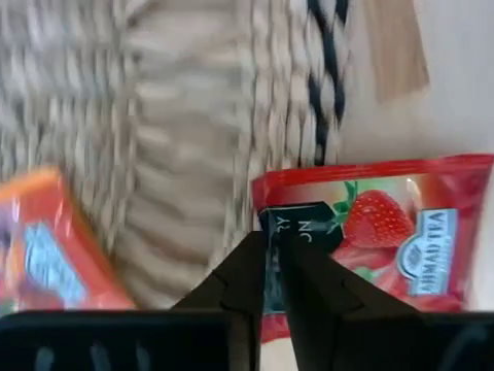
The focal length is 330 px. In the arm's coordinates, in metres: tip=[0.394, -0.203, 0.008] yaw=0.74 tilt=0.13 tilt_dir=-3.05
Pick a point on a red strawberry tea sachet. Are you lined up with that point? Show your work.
Red strawberry tea sachet: at (377, 239)
Where the gripper would land: (273, 240)
Gap right in the picture ≈ 0.032 m
Gap up in the picture ≈ 0.004 m
Picture right, in the arm's axes = (cos(yaw), sin(yaw)) = (cos(0.74), sin(0.74)) = (0.738, 0.674)
Picture up, in the arm's axes = (-sin(yaw), cos(yaw)) = (-0.674, 0.738)
Move = gap right * picture right + gap up * picture up = 0.032 * (0.738, 0.674) + 0.004 * (-0.674, 0.738) = (0.021, 0.025) m
New position = tip + move = (0.394, -0.203) + (0.021, 0.025) = (0.415, -0.178) m
Length of the move = sqrt(0.021^2 + 0.025^2) = 0.033 m
Lined up (within 0.02 m)? 0.033 >= 0.02, so no
